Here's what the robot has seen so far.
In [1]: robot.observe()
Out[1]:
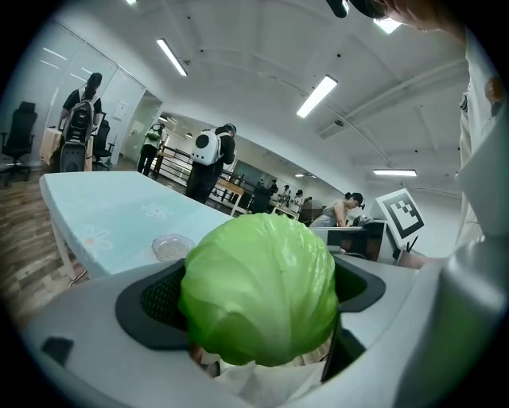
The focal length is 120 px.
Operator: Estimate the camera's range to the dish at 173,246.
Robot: 0.4 m or so.
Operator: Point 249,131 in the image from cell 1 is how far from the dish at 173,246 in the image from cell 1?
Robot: roughly 3.5 m
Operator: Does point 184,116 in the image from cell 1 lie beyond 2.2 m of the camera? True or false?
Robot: true
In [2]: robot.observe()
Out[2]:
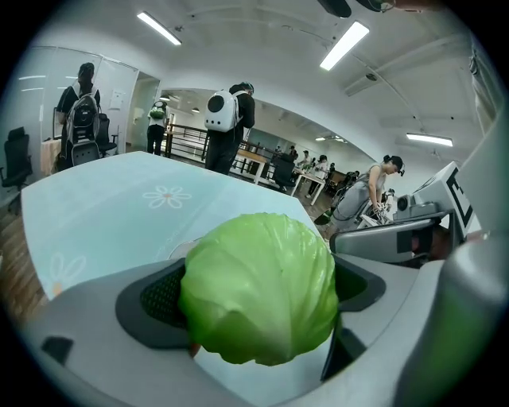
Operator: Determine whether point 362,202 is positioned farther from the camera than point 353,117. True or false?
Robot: false
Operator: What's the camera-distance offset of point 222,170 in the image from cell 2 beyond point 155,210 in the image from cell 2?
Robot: Looks like 1.2 m.
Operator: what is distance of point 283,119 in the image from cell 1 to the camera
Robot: 3.0 m, roughly.
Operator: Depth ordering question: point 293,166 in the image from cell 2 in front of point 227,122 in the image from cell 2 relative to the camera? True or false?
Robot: false
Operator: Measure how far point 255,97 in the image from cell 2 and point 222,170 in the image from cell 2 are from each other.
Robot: Around 2.4 m.
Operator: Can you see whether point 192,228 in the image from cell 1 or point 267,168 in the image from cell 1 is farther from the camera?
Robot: point 267,168 in the image from cell 1
